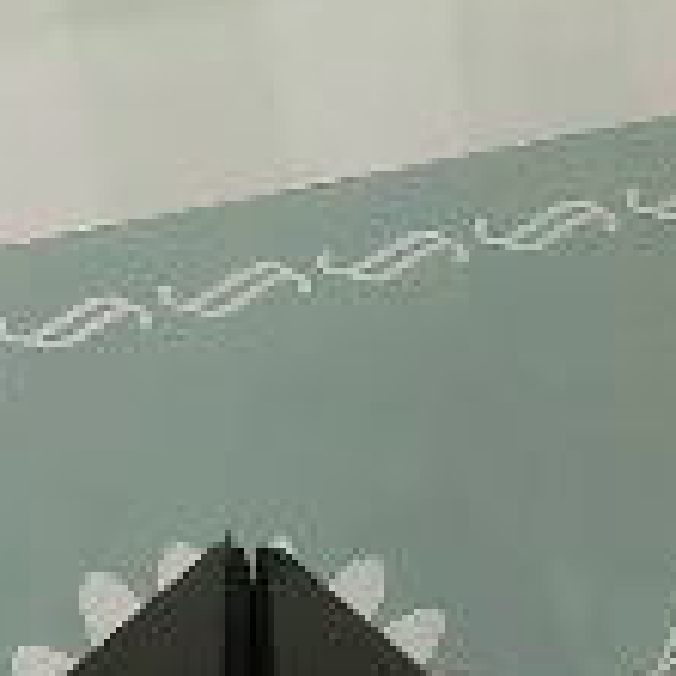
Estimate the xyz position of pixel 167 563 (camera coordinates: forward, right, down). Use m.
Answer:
(0.319, -0.037, 0.050)

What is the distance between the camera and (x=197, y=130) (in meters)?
0.30

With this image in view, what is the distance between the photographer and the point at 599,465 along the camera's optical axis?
336mm

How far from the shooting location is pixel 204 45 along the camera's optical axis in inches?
11.90

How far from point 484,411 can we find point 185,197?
82 mm

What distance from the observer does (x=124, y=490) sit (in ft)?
1.03

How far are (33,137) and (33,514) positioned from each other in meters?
0.08

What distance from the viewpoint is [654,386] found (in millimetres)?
335

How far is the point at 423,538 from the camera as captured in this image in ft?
1.08

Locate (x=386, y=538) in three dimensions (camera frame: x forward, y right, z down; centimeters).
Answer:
(32.8, 1.1, 4.5)

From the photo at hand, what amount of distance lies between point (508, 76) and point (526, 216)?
0.03m

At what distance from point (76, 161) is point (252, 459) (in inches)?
2.94

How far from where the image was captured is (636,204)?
32.7cm

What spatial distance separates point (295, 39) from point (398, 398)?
0.265 feet

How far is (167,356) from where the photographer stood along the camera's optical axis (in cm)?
31.2

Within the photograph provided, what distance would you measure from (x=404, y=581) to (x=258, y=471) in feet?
0.14

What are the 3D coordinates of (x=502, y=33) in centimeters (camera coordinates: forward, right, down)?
(31.5, 3.5, -6.5)

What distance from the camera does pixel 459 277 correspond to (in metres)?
0.32
